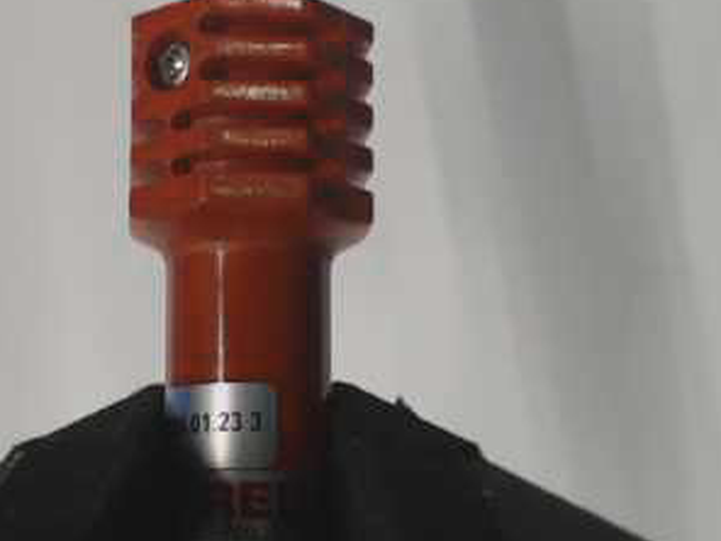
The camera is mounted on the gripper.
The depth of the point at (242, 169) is 149 millimeters.
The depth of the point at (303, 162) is 151 millimeters.
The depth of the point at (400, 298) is 233 millimeters.
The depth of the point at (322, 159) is 152 millimeters.
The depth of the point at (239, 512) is 146 millimeters.
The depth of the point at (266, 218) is 149 millimeters.
